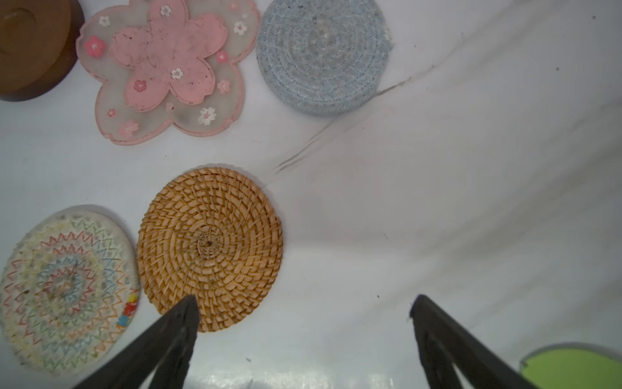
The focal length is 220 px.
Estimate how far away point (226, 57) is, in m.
0.176
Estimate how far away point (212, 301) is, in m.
0.152
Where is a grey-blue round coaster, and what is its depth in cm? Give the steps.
Pixel: (322, 41)
Edges: (257, 57), (387, 57)
Apparent size = 387 - 257 = 130 px
Physical size ≈ 10.0 cm
Depth = focal length · physical size / apparent size = 220 · 10.0 / 130 = 16.9 cm
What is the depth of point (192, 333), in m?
0.090
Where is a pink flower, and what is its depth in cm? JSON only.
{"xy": [94, 45], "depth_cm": 18.4}
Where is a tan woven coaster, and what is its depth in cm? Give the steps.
Pixel: (210, 235)
Edges: (143, 218), (275, 277)
Apparent size = √((275 - 143)² + (277 - 218)²) = 145 px
Physical size ≈ 10.7 cm
Depth = focal length · physical size / apparent size = 220 · 10.7 / 145 = 16.2 cm
